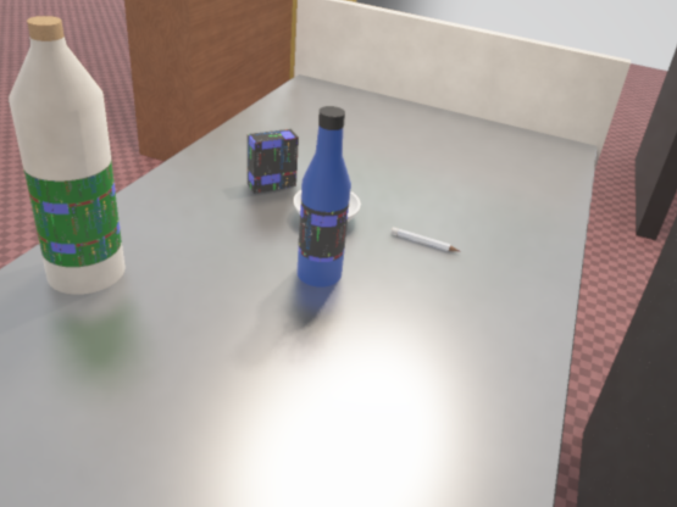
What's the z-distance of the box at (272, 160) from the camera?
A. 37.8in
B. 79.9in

A.

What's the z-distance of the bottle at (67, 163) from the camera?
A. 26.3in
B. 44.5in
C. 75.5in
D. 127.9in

A.

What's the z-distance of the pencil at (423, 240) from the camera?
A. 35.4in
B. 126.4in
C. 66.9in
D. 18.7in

A.

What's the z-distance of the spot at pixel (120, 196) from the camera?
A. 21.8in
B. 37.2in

B.

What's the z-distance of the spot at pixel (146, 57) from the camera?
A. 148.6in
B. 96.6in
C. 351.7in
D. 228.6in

B.

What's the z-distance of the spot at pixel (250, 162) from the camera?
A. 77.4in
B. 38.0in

B.

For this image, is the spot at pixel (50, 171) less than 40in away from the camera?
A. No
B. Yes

B.

